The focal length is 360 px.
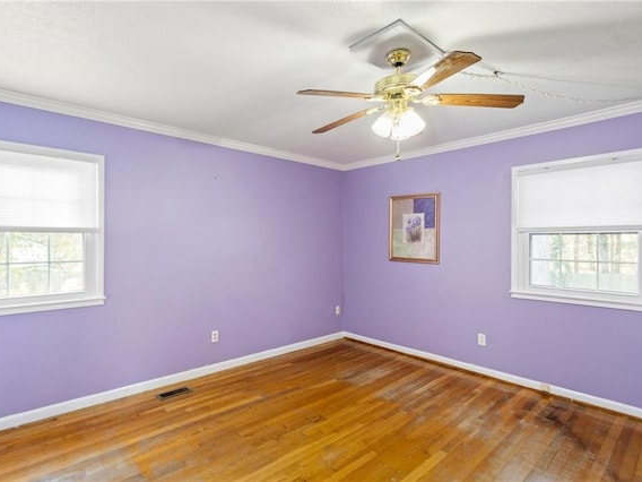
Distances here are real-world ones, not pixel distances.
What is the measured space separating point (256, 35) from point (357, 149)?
251cm

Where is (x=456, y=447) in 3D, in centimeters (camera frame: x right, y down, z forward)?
(92, 141, 248)

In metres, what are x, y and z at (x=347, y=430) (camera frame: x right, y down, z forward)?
(0.19, 1.40, 2.67)

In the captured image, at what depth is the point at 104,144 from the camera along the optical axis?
3.07m

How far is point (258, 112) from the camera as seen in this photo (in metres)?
3.02

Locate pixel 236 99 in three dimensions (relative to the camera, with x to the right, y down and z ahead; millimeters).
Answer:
(-645, -1083, 2734)

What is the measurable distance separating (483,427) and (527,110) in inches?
100.0

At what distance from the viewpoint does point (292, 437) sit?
8.42 feet

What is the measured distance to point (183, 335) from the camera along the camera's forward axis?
11.7 feet

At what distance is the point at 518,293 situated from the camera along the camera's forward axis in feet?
11.6

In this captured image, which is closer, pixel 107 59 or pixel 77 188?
pixel 107 59

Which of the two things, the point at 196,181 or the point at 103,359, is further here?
the point at 196,181

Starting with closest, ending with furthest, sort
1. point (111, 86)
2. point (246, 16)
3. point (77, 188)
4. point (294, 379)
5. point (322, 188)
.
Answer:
point (246, 16)
point (111, 86)
point (77, 188)
point (294, 379)
point (322, 188)

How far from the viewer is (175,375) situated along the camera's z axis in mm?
3480

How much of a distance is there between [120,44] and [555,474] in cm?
356

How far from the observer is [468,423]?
279cm

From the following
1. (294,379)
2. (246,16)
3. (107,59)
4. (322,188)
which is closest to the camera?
(246,16)

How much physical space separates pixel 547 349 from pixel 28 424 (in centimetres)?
436

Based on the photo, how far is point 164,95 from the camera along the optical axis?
8.75 ft

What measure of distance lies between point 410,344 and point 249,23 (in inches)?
150

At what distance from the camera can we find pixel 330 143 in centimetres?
397

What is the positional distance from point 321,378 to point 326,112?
255 centimetres

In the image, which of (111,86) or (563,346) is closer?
(111,86)
